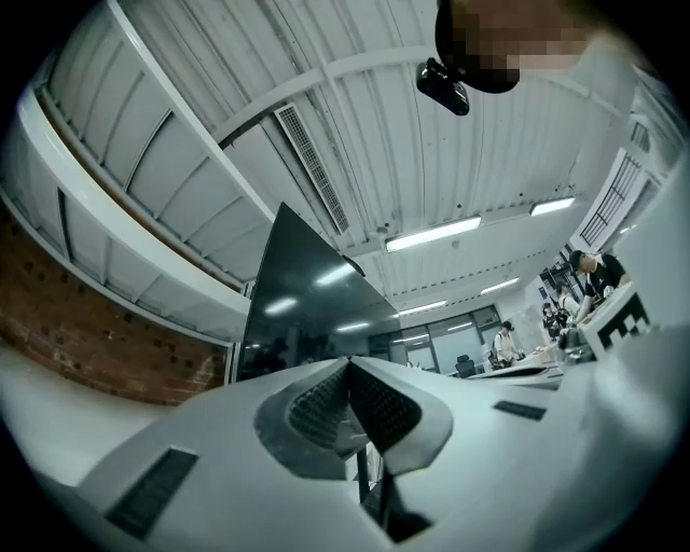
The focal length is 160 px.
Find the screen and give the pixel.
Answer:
(303, 313)

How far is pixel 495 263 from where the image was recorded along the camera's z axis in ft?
9.40

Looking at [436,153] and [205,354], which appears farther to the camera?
[436,153]

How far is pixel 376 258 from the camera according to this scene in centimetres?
256.8

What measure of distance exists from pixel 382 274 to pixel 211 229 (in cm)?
268.1

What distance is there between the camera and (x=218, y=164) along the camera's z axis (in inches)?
16.35

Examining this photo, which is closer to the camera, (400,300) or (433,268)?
(433,268)

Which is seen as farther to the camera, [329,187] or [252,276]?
[329,187]

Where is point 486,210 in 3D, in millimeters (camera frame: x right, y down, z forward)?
(2000, -940, 1770)

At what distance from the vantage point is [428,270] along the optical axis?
9.632 ft

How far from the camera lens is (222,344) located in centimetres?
78.7

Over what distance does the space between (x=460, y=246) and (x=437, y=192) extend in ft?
4.20

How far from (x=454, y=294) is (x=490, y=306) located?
5.159 feet

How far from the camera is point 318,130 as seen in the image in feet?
3.57

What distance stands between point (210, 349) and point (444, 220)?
2.73 metres

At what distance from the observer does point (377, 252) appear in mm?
2159

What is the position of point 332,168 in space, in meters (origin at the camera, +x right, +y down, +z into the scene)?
(-0.121, -1.044, 1.388)

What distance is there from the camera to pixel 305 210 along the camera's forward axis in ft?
4.62
